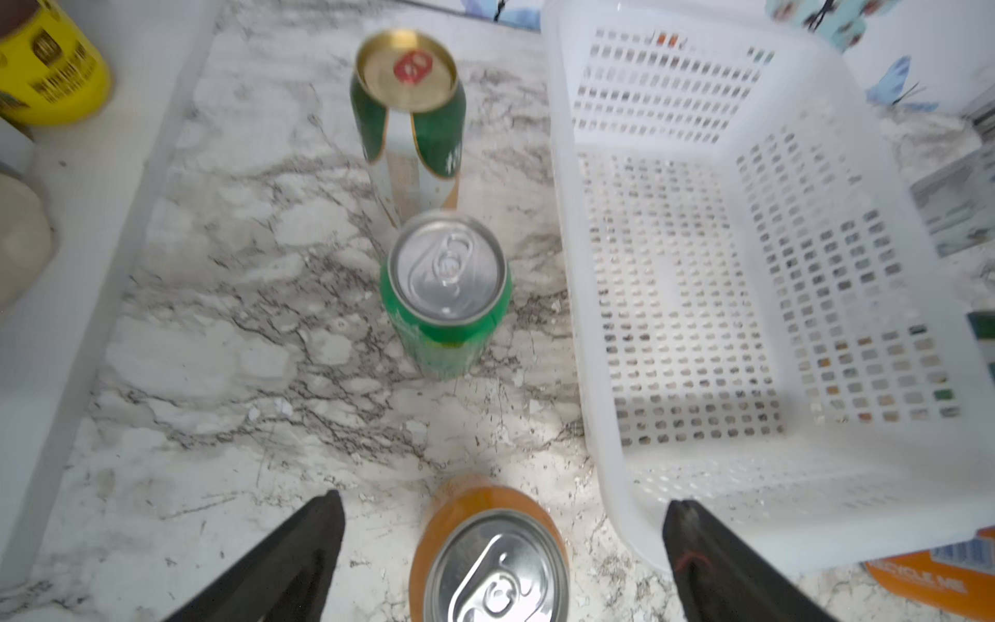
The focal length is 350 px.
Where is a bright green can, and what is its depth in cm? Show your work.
Location: (443, 275)
Endpoints: (386, 260), (497, 325)
Size in the image = sqrt((497 - 386)^2 + (325 - 260)^2) = 129 px
Physical size ≈ 5.8 cm
Distance = focal length * physical size / size in the image = 350 * 5.8 / 129 = 15.7 cm
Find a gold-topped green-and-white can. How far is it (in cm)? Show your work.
Location: (406, 89)
Endpoints: (360, 136), (464, 111)
Size in the image = sqrt((464 - 360)^2 + (136 - 111)^2) = 107 px
Physical size ≈ 6.1 cm
Distance = focal length * physical size / size in the image = 350 * 6.1 / 107 = 20.0 cm
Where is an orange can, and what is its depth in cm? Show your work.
Location: (488, 566)
Endpoints: (416, 548), (565, 548)
Size in the image = 565 - 416 = 149 px
Physical size ≈ 6.2 cm
Distance = focal length * physical size / size in the image = 350 * 6.2 / 149 = 14.6 cm
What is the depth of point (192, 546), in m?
0.20
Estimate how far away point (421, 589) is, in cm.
13.6
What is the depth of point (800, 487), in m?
0.22
